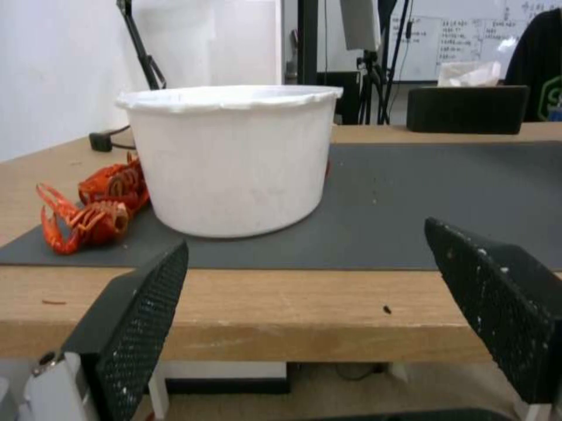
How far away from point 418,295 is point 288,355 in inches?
3.55

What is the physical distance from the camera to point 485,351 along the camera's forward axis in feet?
0.54

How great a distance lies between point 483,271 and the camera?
0.08 meters

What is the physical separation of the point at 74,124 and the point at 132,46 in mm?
247

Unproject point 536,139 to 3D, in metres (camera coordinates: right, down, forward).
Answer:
(0.544, -0.116, 0.596)

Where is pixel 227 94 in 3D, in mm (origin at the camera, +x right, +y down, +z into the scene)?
(-72, -122, 392)

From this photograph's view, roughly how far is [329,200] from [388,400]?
3.066 ft

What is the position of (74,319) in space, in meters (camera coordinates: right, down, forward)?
(-0.125, 0.049, 0.170)

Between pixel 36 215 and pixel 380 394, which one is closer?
pixel 36 215

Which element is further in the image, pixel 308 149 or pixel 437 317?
pixel 308 149

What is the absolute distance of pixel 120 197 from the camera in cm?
27.7

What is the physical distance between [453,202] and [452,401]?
97.5cm

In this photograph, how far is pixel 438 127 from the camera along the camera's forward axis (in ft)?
2.24

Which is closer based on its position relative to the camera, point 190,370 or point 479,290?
point 479,290

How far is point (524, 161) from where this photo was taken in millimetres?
455

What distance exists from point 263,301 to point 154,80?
0.57m

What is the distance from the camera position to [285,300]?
0.18 m

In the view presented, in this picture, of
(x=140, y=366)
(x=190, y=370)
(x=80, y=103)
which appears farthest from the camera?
(x=190, y=370)

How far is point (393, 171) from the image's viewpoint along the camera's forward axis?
411 mm

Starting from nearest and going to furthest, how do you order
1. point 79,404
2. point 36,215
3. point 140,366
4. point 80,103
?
point 79,404 → point 140,366 → point 36,215 → point 80,103

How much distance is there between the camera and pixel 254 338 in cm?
16.8

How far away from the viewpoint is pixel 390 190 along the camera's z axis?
34.5cm

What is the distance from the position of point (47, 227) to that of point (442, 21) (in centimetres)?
287.5
